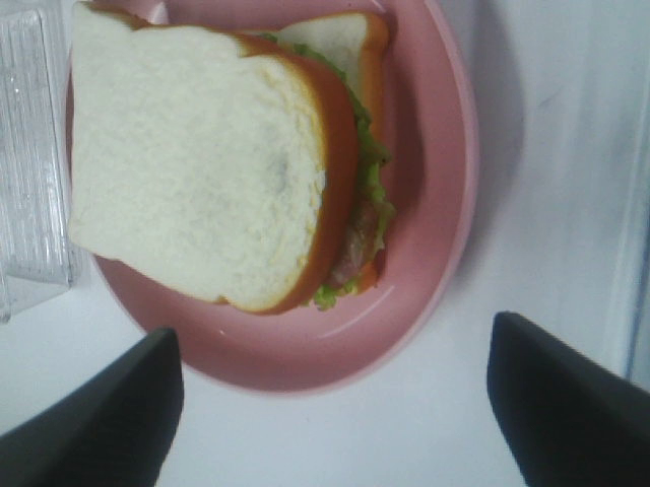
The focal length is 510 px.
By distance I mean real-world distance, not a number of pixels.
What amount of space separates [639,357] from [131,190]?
0.654 feet

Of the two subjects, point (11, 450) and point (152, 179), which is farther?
point (152, 179)

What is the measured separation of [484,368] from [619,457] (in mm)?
142

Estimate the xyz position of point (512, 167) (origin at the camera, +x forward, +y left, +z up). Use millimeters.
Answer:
(189, -70, 21)

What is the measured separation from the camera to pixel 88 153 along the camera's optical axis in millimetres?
213

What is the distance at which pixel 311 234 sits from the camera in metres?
0.169

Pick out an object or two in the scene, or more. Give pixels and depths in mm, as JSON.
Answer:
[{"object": "sandwich", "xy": [193, 162], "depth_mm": 187}, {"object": "plate", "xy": [427, 204], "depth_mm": 197}]

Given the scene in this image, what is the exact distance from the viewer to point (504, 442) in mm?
210

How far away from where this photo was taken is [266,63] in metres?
0.167

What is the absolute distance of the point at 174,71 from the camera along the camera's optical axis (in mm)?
183

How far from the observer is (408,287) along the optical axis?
0.203m

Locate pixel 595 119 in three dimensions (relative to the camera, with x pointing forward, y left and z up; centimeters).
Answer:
(17.4, -9.2, 3.6)

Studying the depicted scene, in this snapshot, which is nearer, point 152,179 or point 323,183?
point 323,183

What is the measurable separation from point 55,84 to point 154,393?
261 millimetres

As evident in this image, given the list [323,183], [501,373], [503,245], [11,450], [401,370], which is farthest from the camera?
[401,370]

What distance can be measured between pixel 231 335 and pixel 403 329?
10.0 cm

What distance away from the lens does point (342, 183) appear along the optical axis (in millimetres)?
171

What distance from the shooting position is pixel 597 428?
0.076 metres
